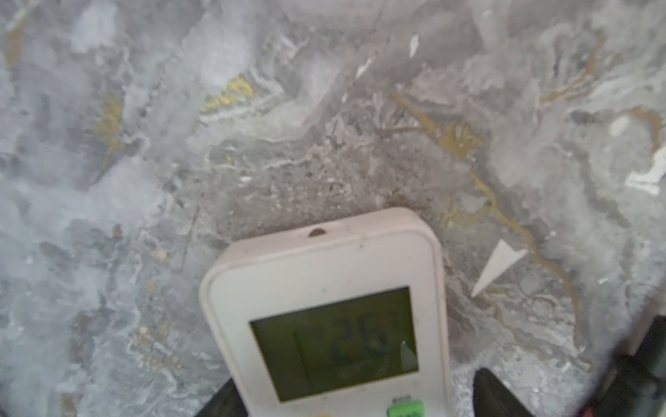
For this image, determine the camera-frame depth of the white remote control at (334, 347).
7.4 cm.
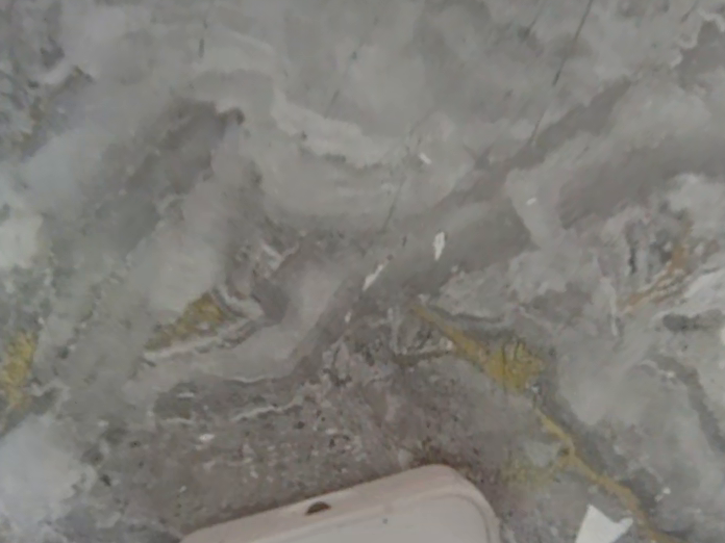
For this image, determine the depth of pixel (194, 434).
11.4 cm.
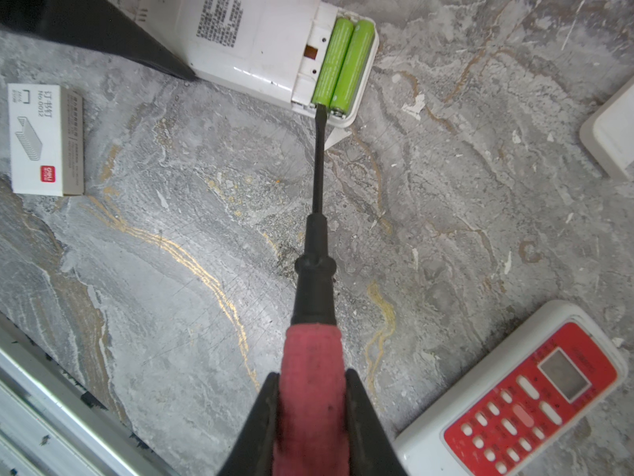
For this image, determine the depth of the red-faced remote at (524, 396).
15.3 cm.
